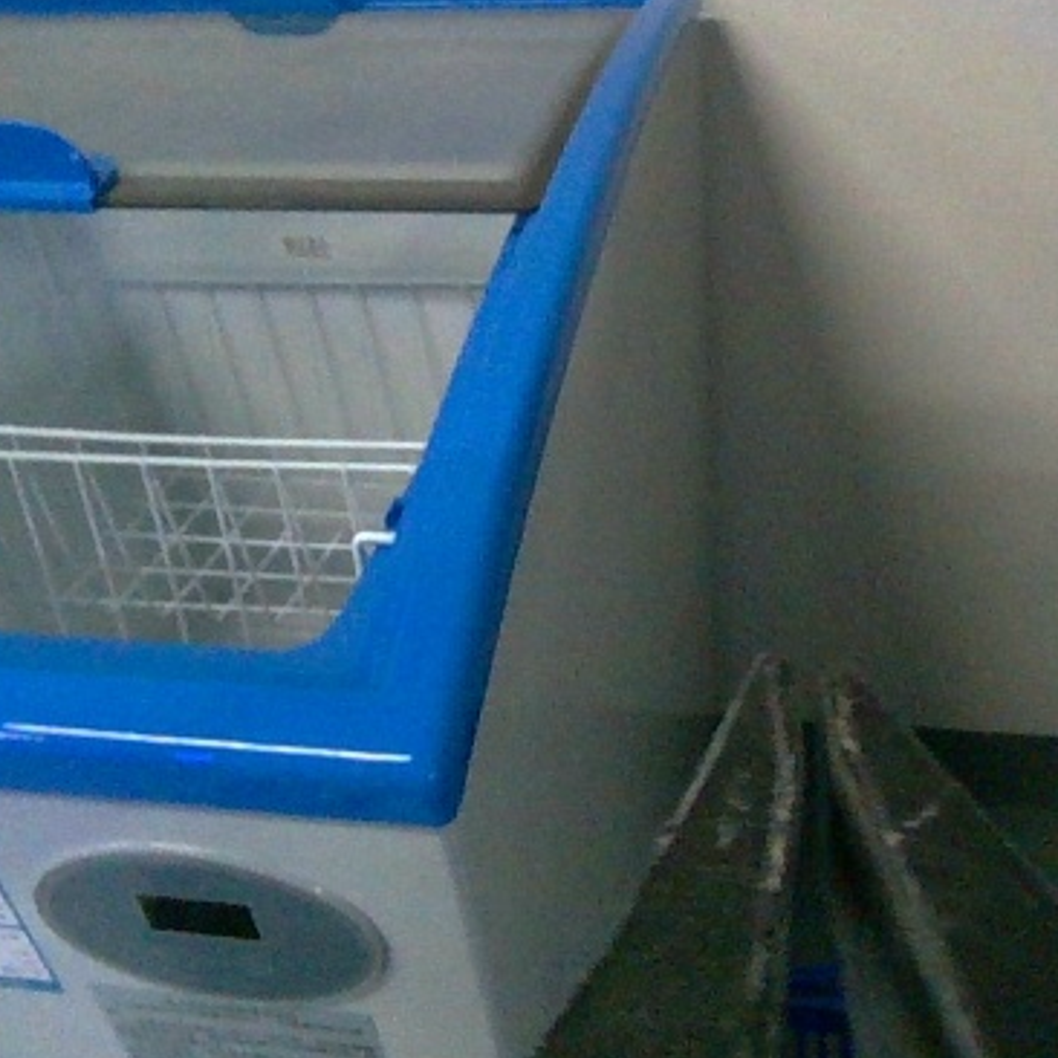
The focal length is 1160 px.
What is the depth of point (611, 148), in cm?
53.1
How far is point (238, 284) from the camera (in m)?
0.860
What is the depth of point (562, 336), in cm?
42.9
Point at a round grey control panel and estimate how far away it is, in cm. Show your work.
Position in the image: (209, 920)
Edge pixels: (37, 884), (379, 970)
Size in pixels = sqrt((379 - 37)^2 + (970 - 884)^2) = 353 px
True size: about 10.7 cm
Distance from the camera = focal length * true size / size in pixels = 1160 * 10.7 / 353 = 35.2 cm
